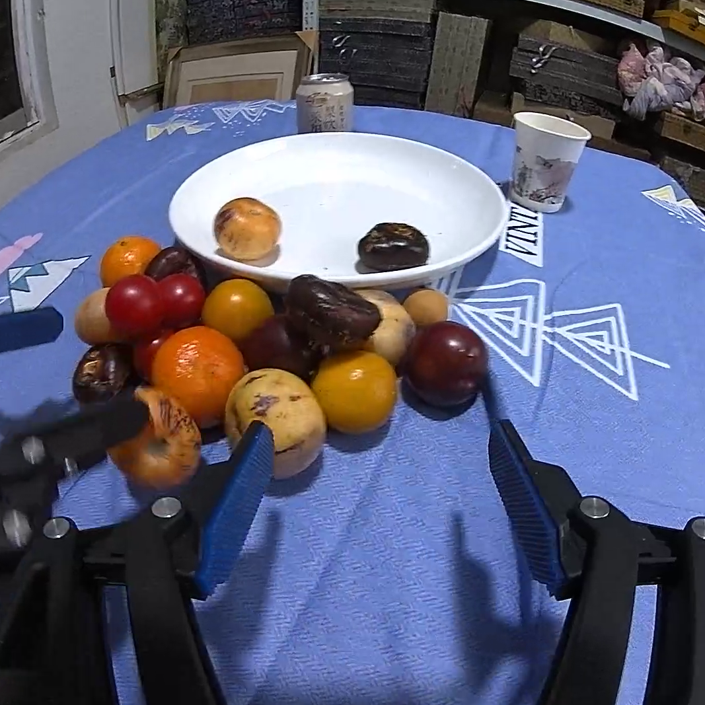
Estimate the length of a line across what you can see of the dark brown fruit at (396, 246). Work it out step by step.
Actual size ≈ 4.5 cm
Endpoints: (357, 249), (429, 244)
Apparent size = √((429 - 357)² + (249 - 244)²) = 72 px
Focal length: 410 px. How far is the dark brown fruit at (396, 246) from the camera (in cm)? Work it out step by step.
Distance from the camera = focal length × actual size / apparent size = 410 × 4.5 / 72 = 25.6 cm
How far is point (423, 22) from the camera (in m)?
1.048
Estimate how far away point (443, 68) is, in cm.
115.1
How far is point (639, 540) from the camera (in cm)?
6.6
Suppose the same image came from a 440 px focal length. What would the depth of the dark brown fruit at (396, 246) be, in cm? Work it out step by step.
Distance from the camera = focal length × actual size / apparent size = 440 × 4.5 / 72 = 27.5 cm
